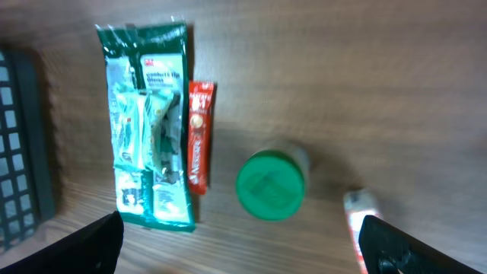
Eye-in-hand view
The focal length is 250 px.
(1) Looking at the green-lidded jar at pixel <272, 176>, how wide is it in centimeters? Return JSON.
Solution: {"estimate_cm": 6.2}
(2) Need depth of the green-lidded jar at pixel <272, 176> from the camera. Report lengths in centimeters. Return JSON.
Solution: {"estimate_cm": 22.8}
